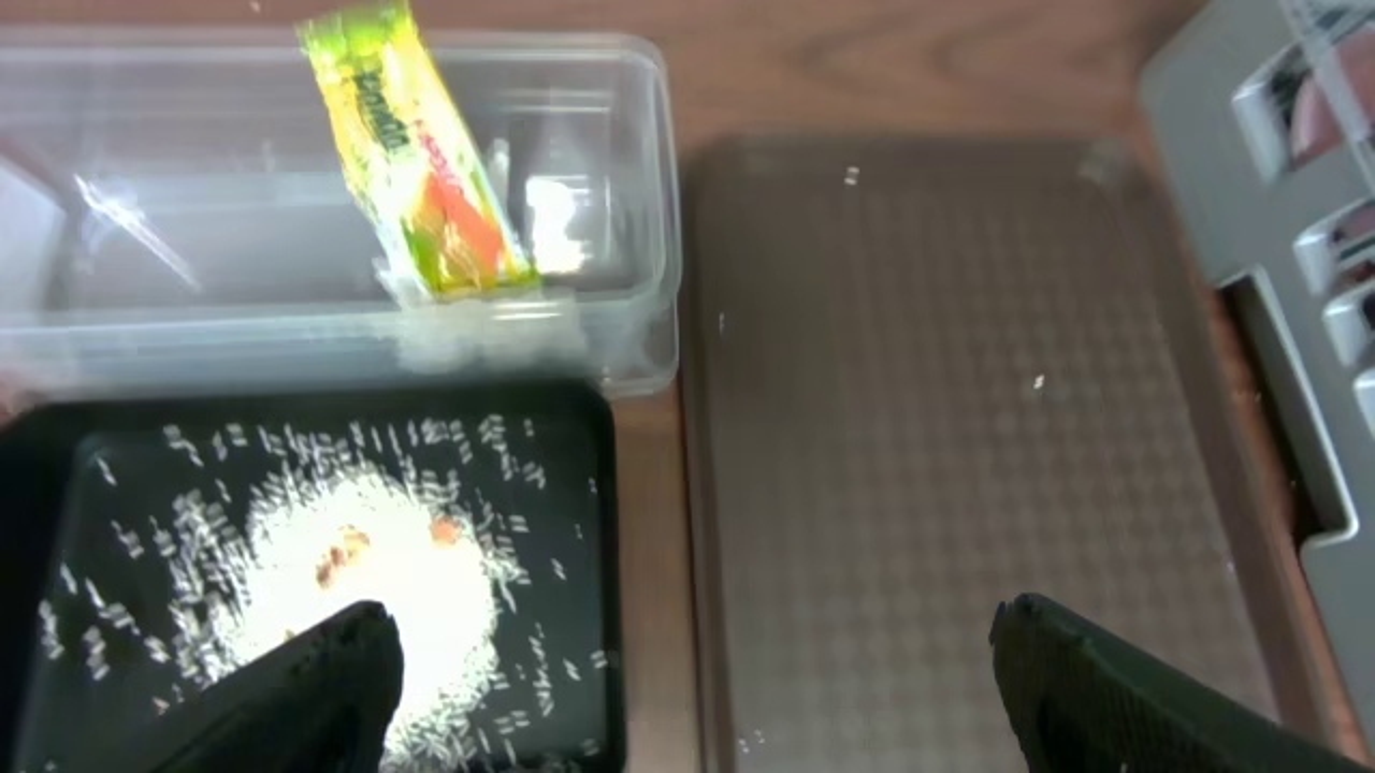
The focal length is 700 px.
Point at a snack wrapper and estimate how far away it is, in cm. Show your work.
Position in the image: (409, 151)
Edges: (346, 178), (469, 134)
Apparent size = √((469 - 346)² + (178 - 134)²) = 131 px
Actual size ≈ 5.6 cm
Distance from the camera = focal length × actual size / apparent size = 700 × 5.6 / 131 = 29.9 cm
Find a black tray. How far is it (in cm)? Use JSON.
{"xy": [59, 497], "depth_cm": 32.4}
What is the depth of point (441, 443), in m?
0.350
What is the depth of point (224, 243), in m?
0.378
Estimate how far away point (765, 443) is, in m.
0.365
